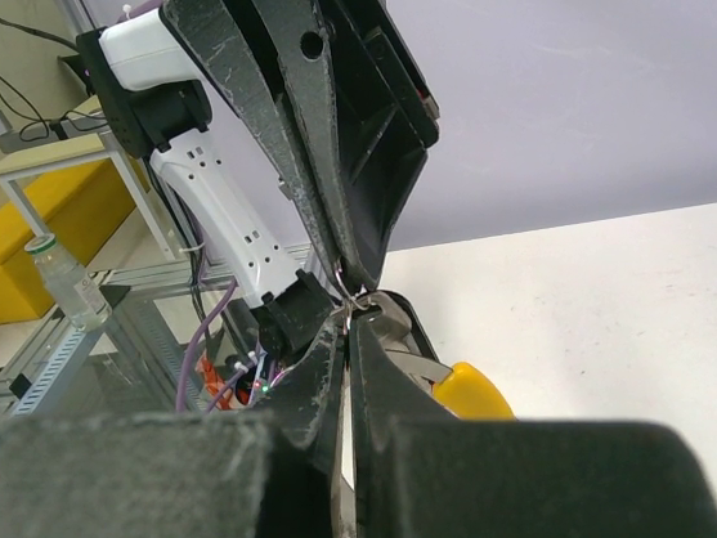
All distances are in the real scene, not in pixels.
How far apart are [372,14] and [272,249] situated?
37.5 centimetres

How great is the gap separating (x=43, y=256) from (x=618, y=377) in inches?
31.80

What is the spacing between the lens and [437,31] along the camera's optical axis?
0.677 meters

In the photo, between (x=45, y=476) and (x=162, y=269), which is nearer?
(x=45, y=476)

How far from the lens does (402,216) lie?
0.858 meters

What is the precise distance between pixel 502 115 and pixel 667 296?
335 mm

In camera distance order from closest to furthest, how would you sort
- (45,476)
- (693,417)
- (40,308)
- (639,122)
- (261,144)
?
(45,476), (261,144), (693,417), (639,122), (40,308)

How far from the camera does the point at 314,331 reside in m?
0.551

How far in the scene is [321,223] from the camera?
15.8 centimetres

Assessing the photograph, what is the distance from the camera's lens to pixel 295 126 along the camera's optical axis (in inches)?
6.57

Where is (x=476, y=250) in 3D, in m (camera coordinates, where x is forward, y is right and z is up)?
(0.777, 0.183, 0.029)

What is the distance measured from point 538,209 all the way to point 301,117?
746 millimetres

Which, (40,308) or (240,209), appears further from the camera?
(40,308)

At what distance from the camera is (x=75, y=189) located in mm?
2604

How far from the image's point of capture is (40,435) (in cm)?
3.3

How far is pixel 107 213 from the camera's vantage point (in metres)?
2.801

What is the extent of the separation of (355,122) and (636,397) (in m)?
0.473

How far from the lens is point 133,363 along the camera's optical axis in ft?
2.828

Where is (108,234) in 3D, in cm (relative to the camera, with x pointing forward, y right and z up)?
(280.5, -141.3, 19.3)

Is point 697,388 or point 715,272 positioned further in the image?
point 715,272

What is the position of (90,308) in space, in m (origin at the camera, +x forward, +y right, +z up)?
(0.813, -0.440, -0.064)

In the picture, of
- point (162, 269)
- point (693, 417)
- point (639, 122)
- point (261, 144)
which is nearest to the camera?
point (261, 144)

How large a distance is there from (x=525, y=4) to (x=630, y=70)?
0.178 meters
